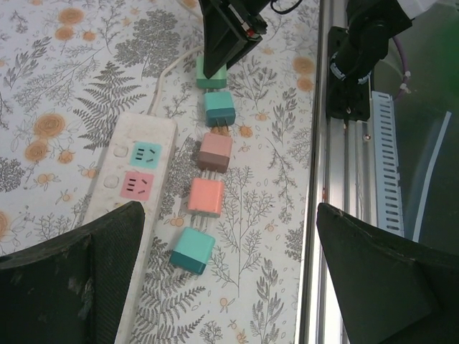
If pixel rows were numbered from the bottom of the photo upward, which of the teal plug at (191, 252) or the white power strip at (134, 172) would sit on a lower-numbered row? the teal plug
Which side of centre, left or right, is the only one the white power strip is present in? left
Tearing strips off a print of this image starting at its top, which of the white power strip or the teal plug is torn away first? the white power strip
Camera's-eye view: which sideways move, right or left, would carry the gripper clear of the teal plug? right
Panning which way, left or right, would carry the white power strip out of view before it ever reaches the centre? right
